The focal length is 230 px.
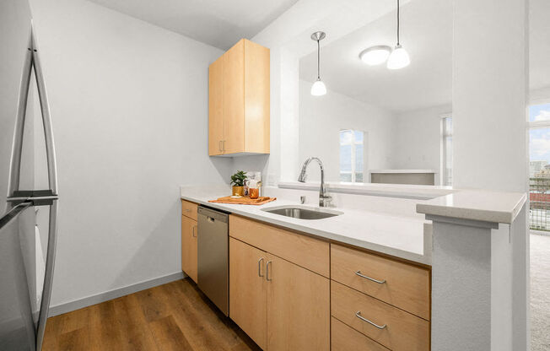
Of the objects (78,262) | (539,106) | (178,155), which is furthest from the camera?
(539,106)

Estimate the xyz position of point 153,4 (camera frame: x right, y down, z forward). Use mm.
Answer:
(-1046, -1476, 2025)

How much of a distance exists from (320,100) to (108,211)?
367 cm

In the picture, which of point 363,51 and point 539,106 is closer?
point 363,51

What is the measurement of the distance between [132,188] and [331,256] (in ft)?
6.55

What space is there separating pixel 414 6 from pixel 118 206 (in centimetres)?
327

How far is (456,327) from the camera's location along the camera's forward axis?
0.58m

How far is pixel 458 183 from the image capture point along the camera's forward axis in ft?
3.68

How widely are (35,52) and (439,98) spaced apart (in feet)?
20.3

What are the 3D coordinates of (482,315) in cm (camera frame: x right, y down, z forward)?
(48, 33, 55)

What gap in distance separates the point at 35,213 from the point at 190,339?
4.19 feet

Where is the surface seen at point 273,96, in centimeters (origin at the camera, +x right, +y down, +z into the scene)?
(-1, -77, 228)

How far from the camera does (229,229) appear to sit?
1.64 metres

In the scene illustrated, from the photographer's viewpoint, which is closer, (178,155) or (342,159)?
(178,155)

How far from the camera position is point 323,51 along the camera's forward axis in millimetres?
3002

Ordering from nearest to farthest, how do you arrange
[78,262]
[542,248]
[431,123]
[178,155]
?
1. [78,262]
2. [178,155]
3. [542,248]
4. [431,123]

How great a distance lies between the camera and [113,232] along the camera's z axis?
6.86 ft

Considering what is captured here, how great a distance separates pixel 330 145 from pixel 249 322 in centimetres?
360

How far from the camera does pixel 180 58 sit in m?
2.47

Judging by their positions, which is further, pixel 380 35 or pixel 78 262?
pixel 380 35

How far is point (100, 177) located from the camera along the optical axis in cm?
204

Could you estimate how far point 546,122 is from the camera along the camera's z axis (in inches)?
173

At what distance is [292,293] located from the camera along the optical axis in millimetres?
1167
